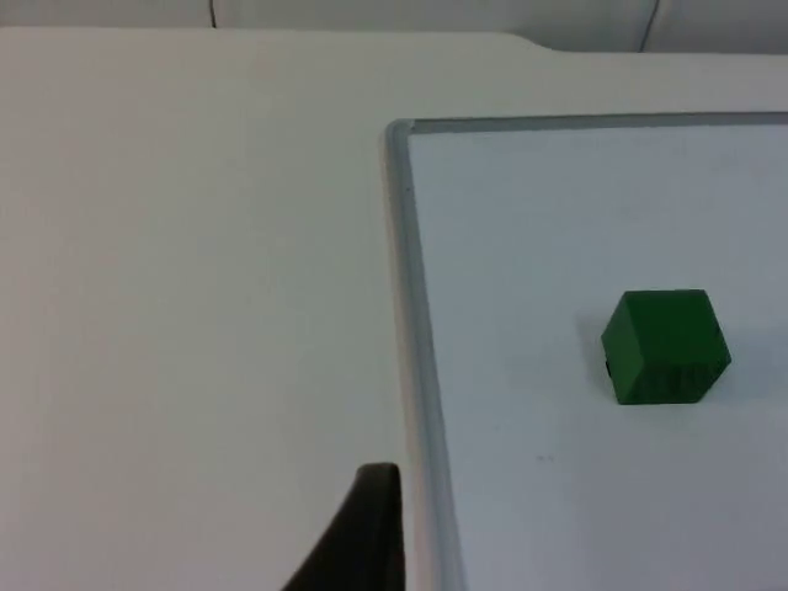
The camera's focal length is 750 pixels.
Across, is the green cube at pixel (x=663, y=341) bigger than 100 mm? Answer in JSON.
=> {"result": false}
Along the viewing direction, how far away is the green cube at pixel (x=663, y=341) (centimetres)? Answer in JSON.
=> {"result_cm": 40.9}
